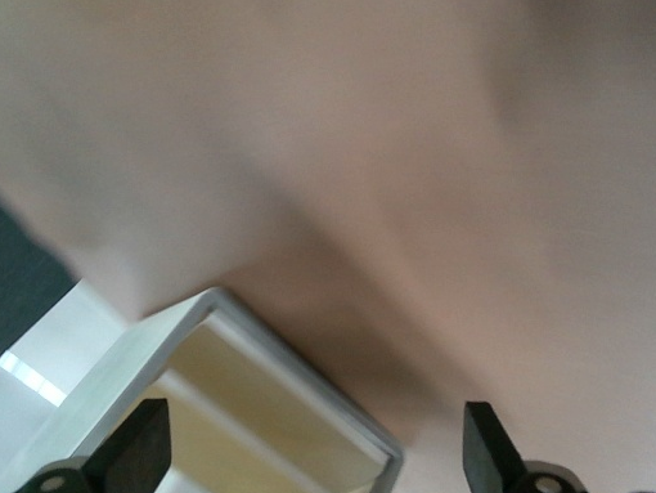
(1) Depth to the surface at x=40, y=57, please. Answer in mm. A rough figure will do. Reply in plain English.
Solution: Along the camera's viewing axis, the surface at x=40, y=57 is 332 millimeters out.
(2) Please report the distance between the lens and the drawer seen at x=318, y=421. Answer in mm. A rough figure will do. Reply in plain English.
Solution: The z-distance from the camera to the drawer seen at x=318, y=421 is 556 millimeters.
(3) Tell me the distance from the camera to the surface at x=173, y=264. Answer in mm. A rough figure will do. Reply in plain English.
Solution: The z-distance from the camera to the surface at x=173, y=264 is 492 millimeters.
